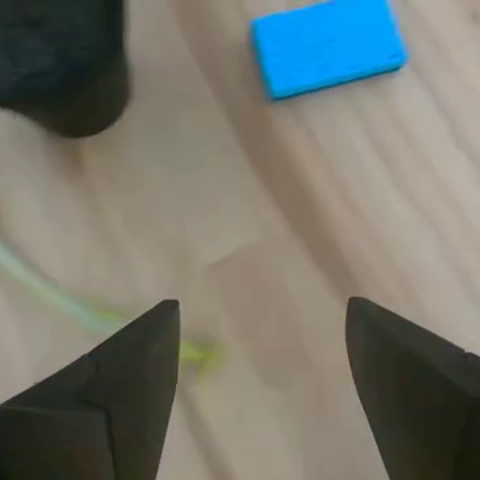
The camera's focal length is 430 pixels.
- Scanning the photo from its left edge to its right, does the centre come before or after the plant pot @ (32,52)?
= after
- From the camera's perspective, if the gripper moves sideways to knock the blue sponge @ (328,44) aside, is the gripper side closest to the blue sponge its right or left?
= right
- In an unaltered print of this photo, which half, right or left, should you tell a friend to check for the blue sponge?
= right
